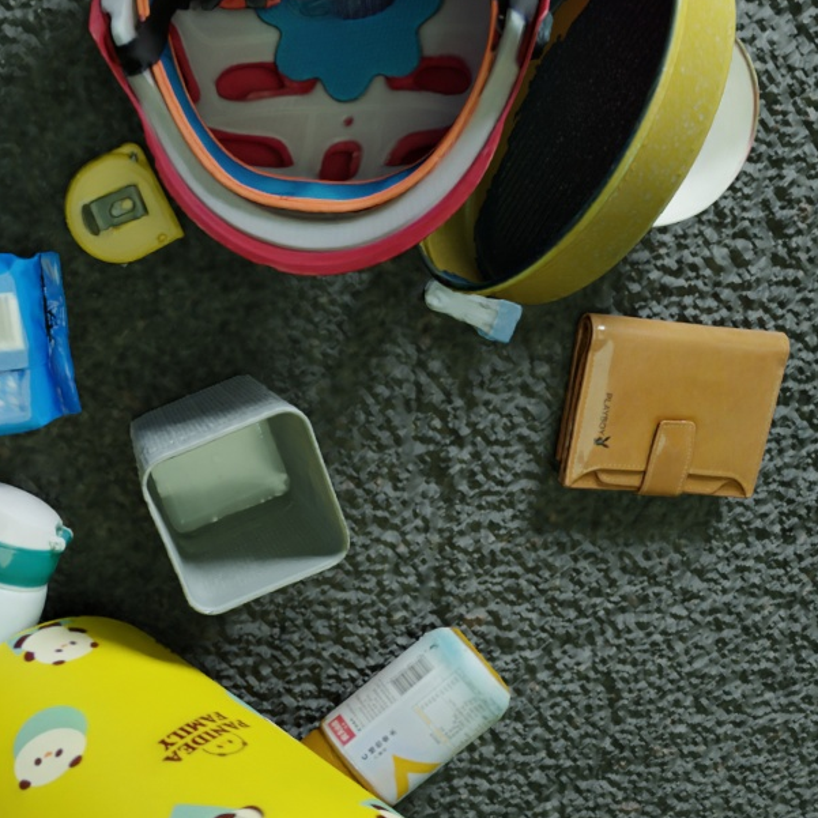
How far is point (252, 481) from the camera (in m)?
0.63
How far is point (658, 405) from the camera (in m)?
0.75
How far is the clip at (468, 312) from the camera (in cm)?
72.4
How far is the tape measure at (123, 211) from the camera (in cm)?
66.6
